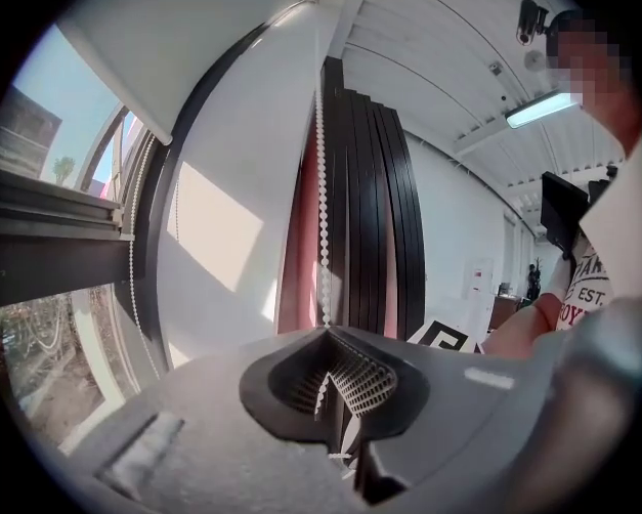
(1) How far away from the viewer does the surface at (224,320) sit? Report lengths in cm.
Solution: Approx. 24.7 centimetres.
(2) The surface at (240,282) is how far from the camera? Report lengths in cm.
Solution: Approx. 25.0 centimetres.
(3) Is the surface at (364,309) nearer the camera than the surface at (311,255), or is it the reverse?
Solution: The surface at (311,255).
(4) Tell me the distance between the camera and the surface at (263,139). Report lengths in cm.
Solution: Approx. 24.6 centimetres.
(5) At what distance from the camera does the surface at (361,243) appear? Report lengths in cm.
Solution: Approx. 46.5 centimetres.
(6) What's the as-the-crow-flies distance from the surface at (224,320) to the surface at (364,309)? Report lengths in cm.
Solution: Approx. 38.8 centimetres.
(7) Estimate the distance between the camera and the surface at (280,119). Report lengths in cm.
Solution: Approx. 24.9 centimetres.
